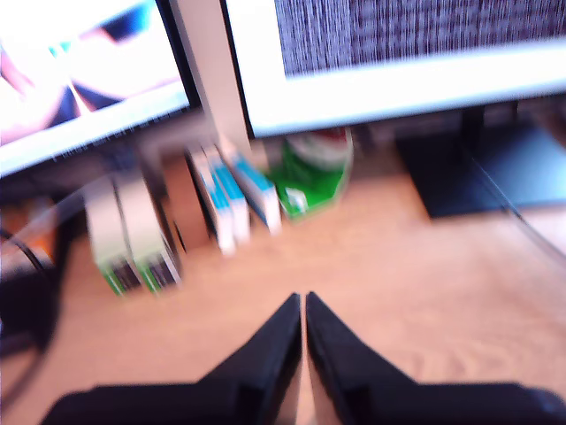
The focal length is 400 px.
Q1. closer to camera: point (146, 108) or point (362, 14)?
A1. point (362, 14)

Q2. For point (278, 265) and point (461, 34), which is farther from the camera?
A2. point (278, 265)

Q3. What distance is point (101, 288) from the camera at in metres?
A3. 0.428

Q4. In terms of distance to the camera, which is greater: point (140, 259) or point (537, 177)?
A4. point (537, 177)

Q5. How far is point (140, 259) located from point (146, 108) in metres?
A5. 0.151

